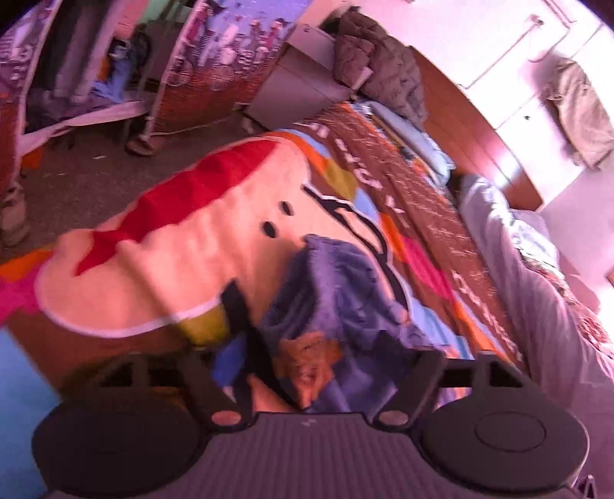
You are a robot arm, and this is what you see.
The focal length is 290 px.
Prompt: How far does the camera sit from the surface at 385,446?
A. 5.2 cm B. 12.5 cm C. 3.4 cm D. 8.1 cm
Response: A.

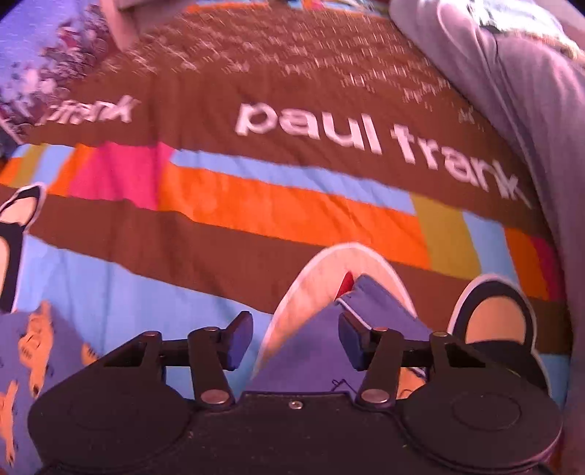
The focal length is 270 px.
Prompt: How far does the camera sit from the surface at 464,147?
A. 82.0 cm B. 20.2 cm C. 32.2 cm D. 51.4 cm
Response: C.

